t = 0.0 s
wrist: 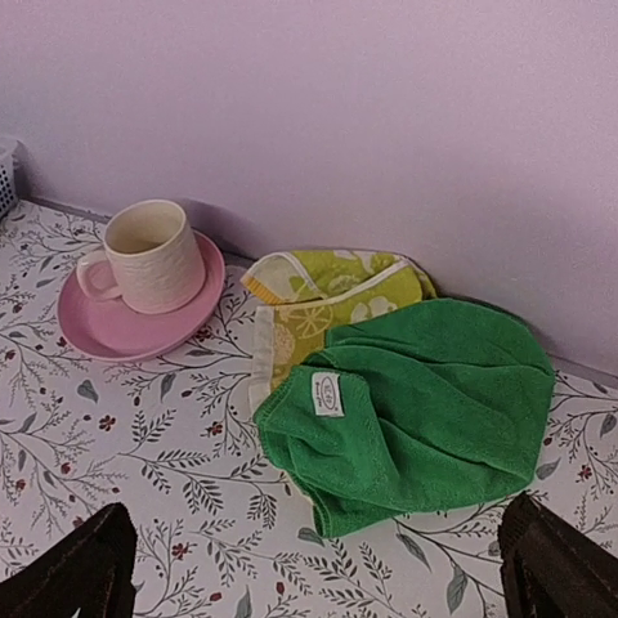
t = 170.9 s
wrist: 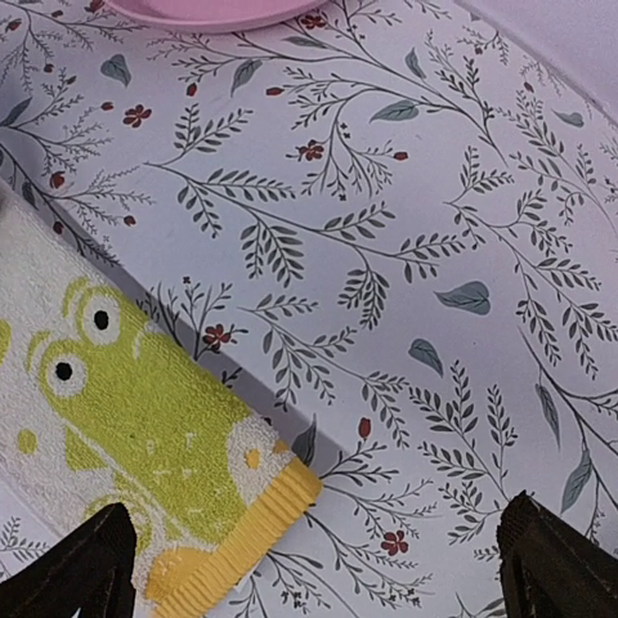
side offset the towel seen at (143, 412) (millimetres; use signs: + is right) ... -80
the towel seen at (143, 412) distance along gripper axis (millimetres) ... 90
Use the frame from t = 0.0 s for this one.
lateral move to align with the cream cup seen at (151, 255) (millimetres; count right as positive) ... -153
